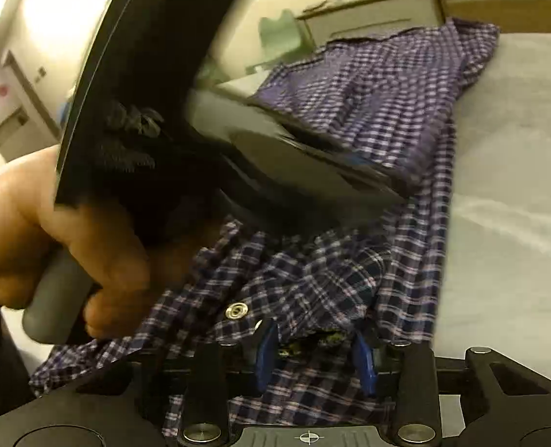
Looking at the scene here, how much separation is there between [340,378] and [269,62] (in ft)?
6.565

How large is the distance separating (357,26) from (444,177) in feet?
4.666

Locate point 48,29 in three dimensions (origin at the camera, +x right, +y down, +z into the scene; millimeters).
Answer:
(-2434, -2108, 2859)

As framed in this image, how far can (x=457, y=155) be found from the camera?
0.285m

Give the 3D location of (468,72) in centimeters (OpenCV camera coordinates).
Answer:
(21.9, -18.6, 35.7)

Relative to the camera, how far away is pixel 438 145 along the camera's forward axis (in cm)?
28.2

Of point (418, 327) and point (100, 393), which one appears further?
point (418, 327)

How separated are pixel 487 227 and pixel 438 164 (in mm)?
71

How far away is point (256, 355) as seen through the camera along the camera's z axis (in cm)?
9.5

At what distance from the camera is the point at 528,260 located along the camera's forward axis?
181 millimetres

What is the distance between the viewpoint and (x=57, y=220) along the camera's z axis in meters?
0.105

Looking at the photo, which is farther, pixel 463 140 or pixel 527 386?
pixel 463 140

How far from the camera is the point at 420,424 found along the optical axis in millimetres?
57

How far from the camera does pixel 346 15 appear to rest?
4.505 feet

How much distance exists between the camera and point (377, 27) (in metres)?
1.336

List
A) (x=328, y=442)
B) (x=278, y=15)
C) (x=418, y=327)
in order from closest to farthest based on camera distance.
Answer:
(x=328, y=442) < (x=418, y=327) < (x=278, y=15)

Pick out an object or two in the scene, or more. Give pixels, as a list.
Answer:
- metal snap [235,312]

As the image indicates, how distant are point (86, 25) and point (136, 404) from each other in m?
3.654
